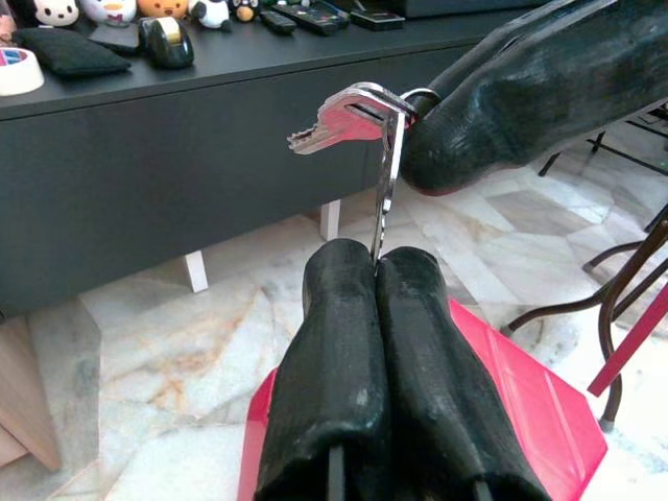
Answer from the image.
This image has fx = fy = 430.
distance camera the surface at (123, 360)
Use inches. 35.4 in or so.
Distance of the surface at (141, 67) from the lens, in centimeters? It's 65.4 cm away.
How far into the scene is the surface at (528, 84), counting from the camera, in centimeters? It's about 9.1 cm away.
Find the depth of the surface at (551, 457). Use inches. 14.3 in.
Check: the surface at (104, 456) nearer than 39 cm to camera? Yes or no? No
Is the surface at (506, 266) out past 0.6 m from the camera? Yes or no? Yes
